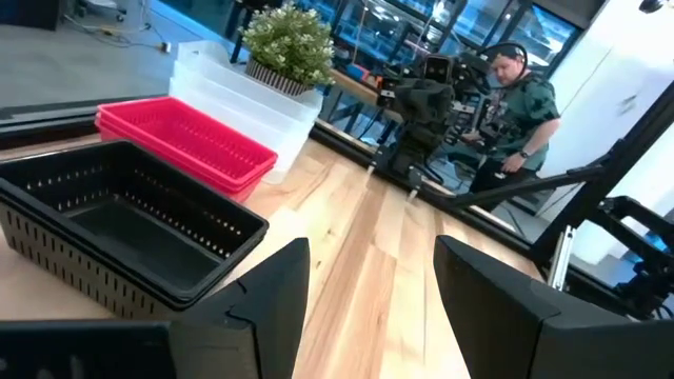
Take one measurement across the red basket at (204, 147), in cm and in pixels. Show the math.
True size ≈ 16.4 cm
Edge pixels: (107, 104), (261, 175)
Apparent size = √((261 - 107)² + (175 - 104)²) = 170 px
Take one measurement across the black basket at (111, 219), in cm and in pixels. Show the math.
True size ≈ 16.2 cm
Edge pixels: (7, 161), (216, 282)
Apparent size = √((216 - 7)² + (282 - 161)²) = 241 px
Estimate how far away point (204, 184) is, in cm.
30.3
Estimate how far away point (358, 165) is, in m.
0.771
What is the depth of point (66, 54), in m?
2.743
